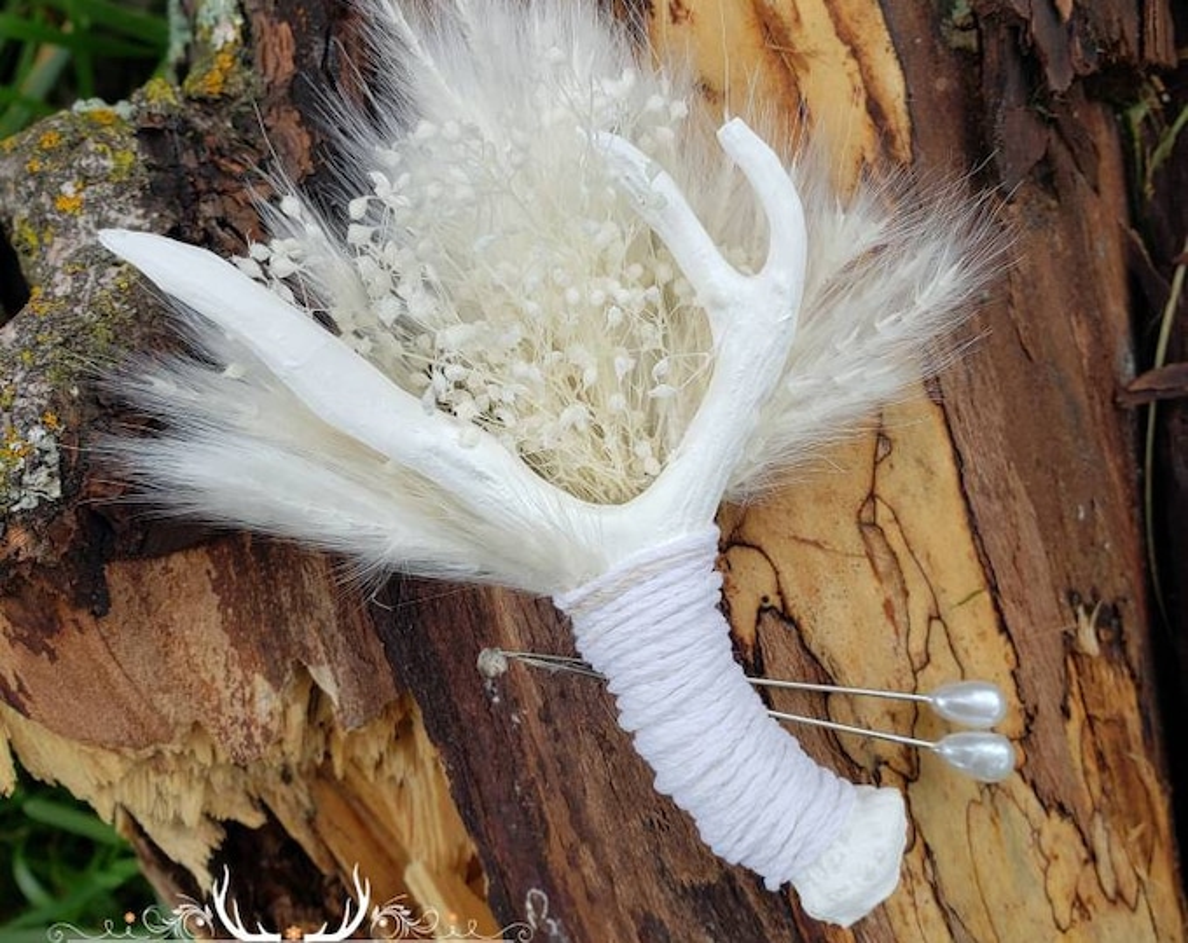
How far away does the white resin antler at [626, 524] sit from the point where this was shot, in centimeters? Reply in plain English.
Relative to the camera, the white resin antler at [626, 524] sits at a depth of 17.6 cm.

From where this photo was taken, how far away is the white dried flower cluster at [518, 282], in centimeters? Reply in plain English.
Seen from the camera, the white dried flower cluster at [518, 282] lies at a depth of 18.1 cm.

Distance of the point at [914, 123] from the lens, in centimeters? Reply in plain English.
The point at [914, 123] is at a depth of 19.0 cm.

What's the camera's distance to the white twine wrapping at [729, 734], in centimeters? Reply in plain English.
The image puts the white twine wrapping at [729, 734] at a depth of 17.7 cm.

